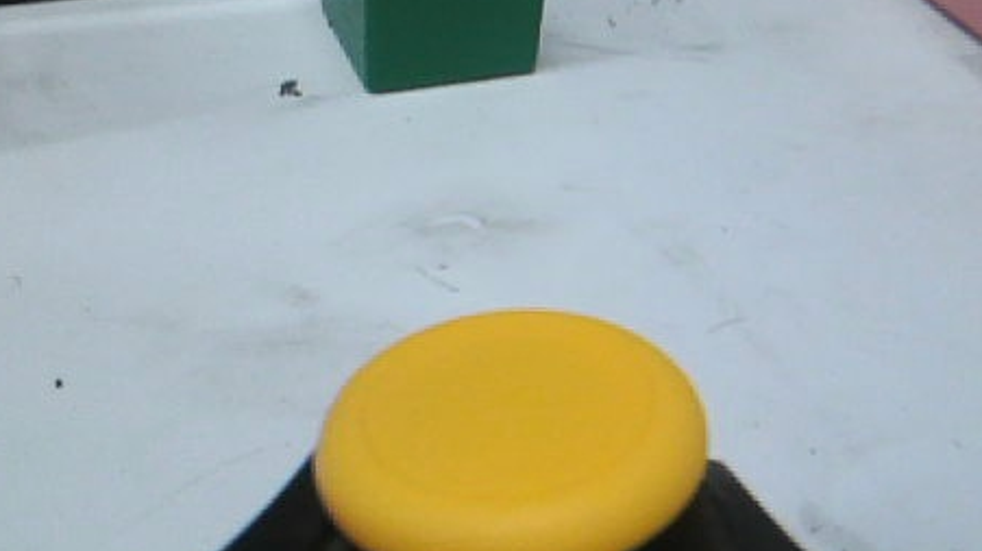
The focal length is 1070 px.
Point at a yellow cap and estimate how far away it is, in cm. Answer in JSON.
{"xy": [508, 451], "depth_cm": 10.1}
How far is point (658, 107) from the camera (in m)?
0.291
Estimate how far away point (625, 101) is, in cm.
29.2
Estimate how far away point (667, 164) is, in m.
0.272
